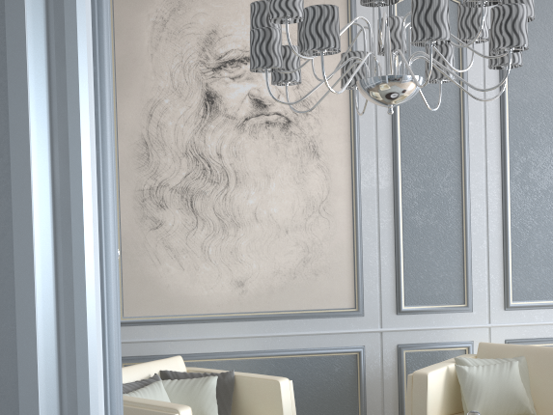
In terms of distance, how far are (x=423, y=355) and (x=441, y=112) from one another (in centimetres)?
128

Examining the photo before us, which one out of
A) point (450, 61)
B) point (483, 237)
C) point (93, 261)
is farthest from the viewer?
point (483, 237)

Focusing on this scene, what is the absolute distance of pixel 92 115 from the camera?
73cm

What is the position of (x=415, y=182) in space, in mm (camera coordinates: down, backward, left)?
(-127, -4554, -723)

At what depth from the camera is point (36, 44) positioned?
703mm

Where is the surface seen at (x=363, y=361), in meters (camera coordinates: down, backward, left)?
(0.80, -4.49, -0.45)

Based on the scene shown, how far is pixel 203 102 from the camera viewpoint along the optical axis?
437 cm

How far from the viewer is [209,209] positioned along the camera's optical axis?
14.3ft

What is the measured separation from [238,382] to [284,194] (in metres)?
1.06

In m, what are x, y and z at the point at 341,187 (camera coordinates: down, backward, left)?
(-0.10, -4.49, -0.33)

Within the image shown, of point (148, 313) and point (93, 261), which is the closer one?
point (93, 261)

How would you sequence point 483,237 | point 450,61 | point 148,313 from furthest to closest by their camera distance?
point 483,237
point 148,313
point 450,61

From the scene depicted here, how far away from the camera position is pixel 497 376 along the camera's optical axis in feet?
13.1

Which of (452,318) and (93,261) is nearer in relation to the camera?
(93,261)

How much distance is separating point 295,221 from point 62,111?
3.75 metres

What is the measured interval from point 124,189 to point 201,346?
893 millimetres

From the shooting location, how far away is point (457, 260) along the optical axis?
4.59 meters

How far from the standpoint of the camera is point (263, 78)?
4428mm

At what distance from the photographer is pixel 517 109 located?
466 cm

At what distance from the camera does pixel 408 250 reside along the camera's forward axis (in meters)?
4.54

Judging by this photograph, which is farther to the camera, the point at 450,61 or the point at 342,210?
the point at 342,210

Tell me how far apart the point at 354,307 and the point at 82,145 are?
12.7ft

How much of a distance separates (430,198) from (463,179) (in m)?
0.20
